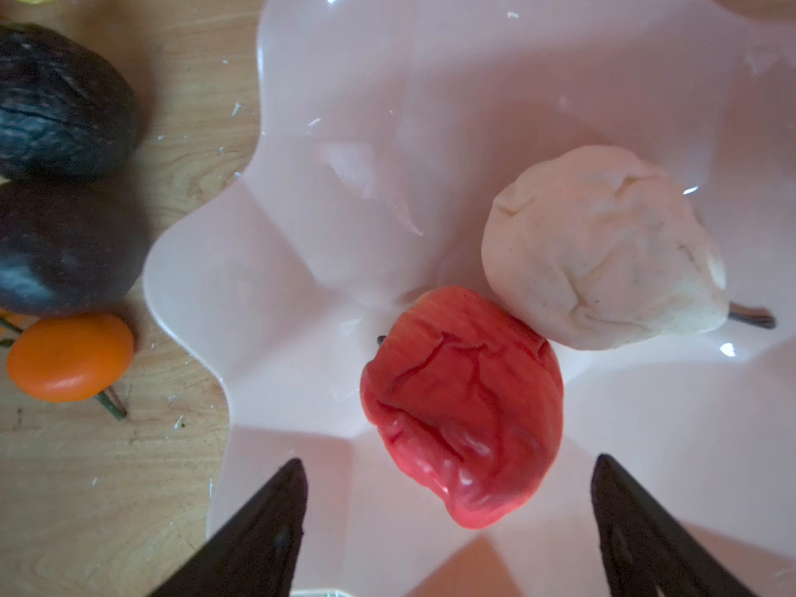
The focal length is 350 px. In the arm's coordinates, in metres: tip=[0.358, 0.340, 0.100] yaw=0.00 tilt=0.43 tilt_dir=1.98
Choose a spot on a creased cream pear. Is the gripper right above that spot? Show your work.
Creased cream pear: pixel (603, 252)
Spot straight below the gripper: (453, 449)
Offset right in the picture ~ 0.043 m
Offset up in the picture ~ 0.055 m
Picture right, in the arm's axes = (cos(yaw), sin(yaw)) = (cos(0.00), sin(0.00)) = (1.000, 0.000)
Picture up, in the arm's axes = (-sin(yaw), cos(yaw)) = (0.000, 1.000)
Move = offset right * picture right + offset up * picture up = 0.043 * (1.000, 0.000) + 0.055 * (0.000, 1.000) = (0.043, 0.055) m
Goal = tip + move = (0.358, 0.340) + (0.043, 0.055) = (0.401, 0.395) m
Distance to move = sqrt(0.043**2 + 0.055**2) = 0.070 m
Lined up (within 0.02 m)? 0.070 >= 0.02, so no
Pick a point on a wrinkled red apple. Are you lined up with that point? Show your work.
Wrinkled red apple: pixel (461, 404)
Spot straight below the gripper: (453, 449)
Offset right in the picture ~ 0.002 m
Offset up in the picture ~ 0.011 m
Picture right, in the arm's axes = (cos(yaw), sin(yaw)) = (cos(0.00), sin(0.00)) = (1.000, 0.000)
Picture up, in the arm's axes = (-sin(yaw), cos(yaw)) = (0.000, 1.000)
Move = offset right * picture right + offset up * picture up = 0.002 * (1.000, 0.000) + 0.011 * (0.000, 1.000) = (0.002, 0.011) m
Goal = tip + move = (0.358, 0.340) + (0.002, 0.011) = (0.360, 0.351) m
Distance to move = sqrt(0.002**2 + 0.011**2) = 0.011 m
Lined up (within 0.02 m)? 0.011 < 0.02, so yes
